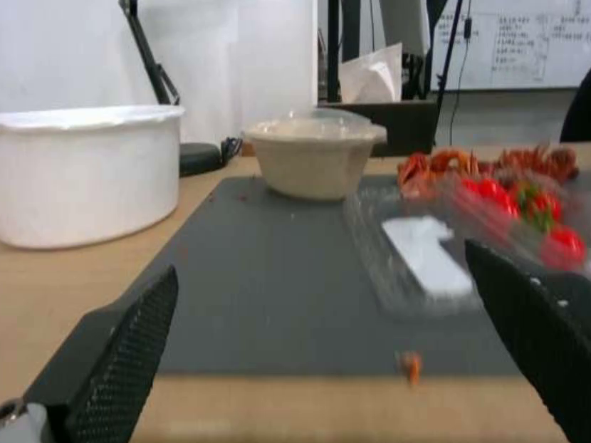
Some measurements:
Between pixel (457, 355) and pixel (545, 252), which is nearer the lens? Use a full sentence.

Measured from the camera, the closer of pixel (545, 252) and pixel (457, 355) is pixel (457, 355).

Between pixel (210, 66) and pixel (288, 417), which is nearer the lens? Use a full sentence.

Measured from the camera, the closer of pixel (288, 417) and pixel (210, 66) is pixel (288, 417).

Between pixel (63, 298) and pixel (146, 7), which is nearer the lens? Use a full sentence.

Measured from the camera, the closer of pixel (146, 7) and pixel (63, 298) is pixel (63, 298).

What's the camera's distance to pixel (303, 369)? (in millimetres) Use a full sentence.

The distance between the lens and pixel (303, 369) is 189 mm.

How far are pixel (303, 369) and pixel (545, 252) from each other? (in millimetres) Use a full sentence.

The estimated distance from pixel (545, 252) to pixel (303, 369) is 187 mm.

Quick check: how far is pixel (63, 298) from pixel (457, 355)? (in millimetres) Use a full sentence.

The real-world distance between pixel (63, 298) and pixel (457, 355) is approximately 283 mm.

